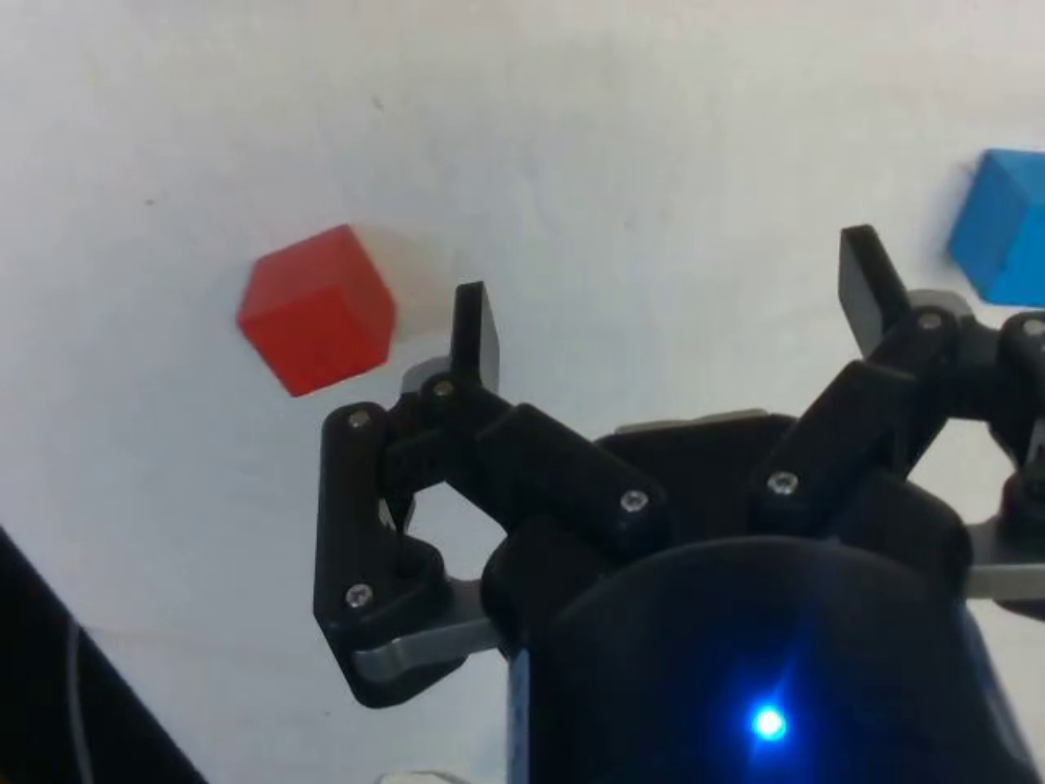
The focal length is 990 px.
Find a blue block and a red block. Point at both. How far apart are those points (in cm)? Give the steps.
Blue block: at (1001, 227), depth ≈ 41.7 cm
Red block: at (315, 307), depth ≈ 42.0 cm
Difference in the image plane ≈ 28.9 cm
Depth difference = 42.0 − 41.7 = 0.3 cm
Total distance = √(difference in the image plane² + depth difference²) = √(28.9² + 0.3²) = 28.9 cm
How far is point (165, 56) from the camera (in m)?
0.401
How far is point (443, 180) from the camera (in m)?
0.437
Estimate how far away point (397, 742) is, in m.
0.738
